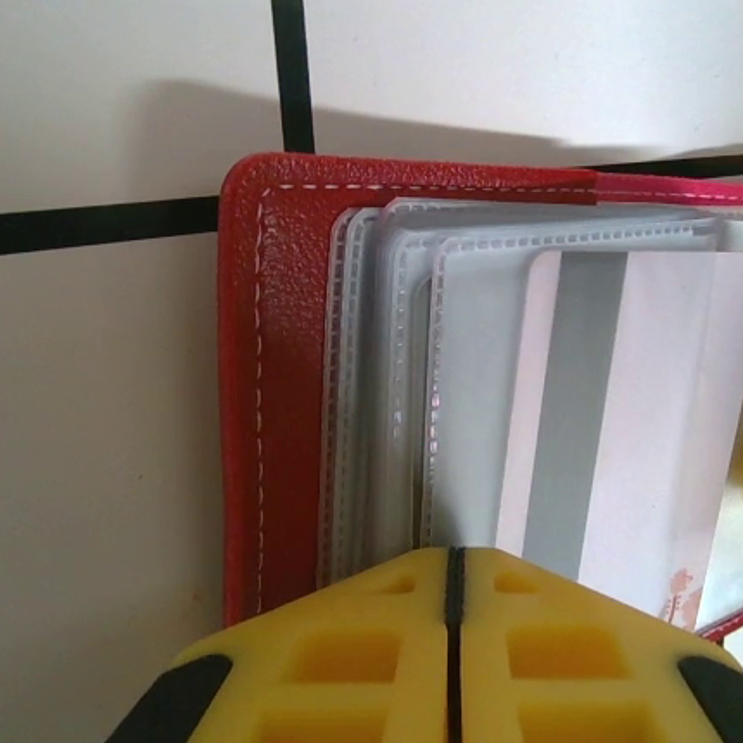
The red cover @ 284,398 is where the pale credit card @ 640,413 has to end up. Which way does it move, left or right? left
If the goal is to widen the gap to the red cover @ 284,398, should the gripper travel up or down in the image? down
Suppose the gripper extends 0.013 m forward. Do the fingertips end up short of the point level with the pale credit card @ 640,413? yep
